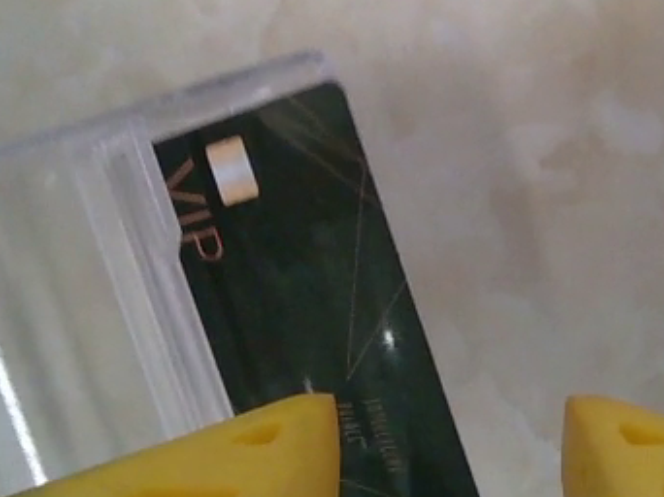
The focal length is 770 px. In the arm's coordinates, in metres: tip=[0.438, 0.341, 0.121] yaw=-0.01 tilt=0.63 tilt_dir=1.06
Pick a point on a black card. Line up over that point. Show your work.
Black card: at (303, 294)
Spot straight below the gripper: (368, 367)
Gap right in the picture ≈ -0.011 m
Gap up in the picture ≈ 0.013 m
Picture right, in the arm's axes = (cos(yaw), sin(yaw)) = (cos(-0.01), sin(-0.01)) = (1.000, -0.010)
Picture up, in the arm's axes = (-sin(yaw), cos(yaw)) = (0.010, 1.000)
Move = gap right × picture right + gap up × picture up = -0.011 × (1.000, -0.010) + 0.013 × (0.010, 1.000) = (-0.011, 0.013) m
Target = tip + move = (0.438, 0.341) + (-0.011, 0.013) = (0.427, 0.354) m
Distance to move = √((-0.011)² + 0.013²) = 0.017 m
Lined up already (within 0.02 m)? 0.017 < 0.02, so yes
